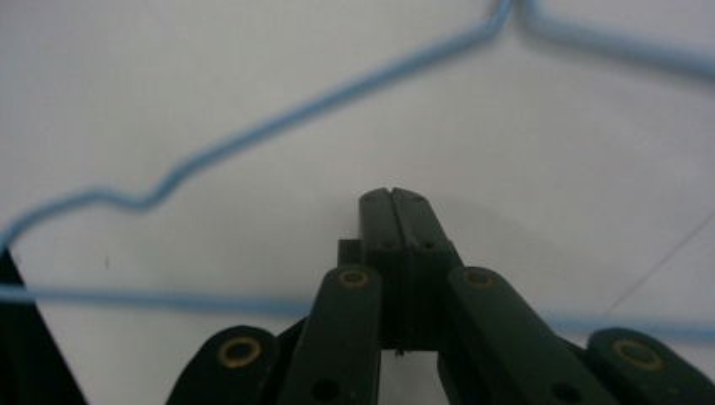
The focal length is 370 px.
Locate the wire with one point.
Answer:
(279, 118)

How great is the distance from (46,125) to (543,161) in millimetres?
198

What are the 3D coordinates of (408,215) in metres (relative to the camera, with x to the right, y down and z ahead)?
(0.012, 0.003, 0.086)

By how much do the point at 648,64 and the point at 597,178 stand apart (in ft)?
0.136

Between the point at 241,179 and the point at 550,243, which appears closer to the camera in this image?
the point at 550,243

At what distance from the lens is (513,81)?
0.405 feet

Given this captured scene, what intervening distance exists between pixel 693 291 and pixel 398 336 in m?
0.089

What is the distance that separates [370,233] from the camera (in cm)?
7.9

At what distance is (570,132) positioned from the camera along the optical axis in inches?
4.59

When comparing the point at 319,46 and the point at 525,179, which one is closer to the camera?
the point at 525,179

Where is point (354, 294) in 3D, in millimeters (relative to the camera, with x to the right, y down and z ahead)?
(0, 16, 63)

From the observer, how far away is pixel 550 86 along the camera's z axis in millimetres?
121

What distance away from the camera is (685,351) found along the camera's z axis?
99 mm

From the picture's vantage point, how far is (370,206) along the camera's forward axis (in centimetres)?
9.1

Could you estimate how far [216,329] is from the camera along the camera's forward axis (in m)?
0.126

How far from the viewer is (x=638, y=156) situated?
11.1 centimetres

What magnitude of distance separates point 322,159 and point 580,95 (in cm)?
8.8

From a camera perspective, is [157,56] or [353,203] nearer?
[353,203]
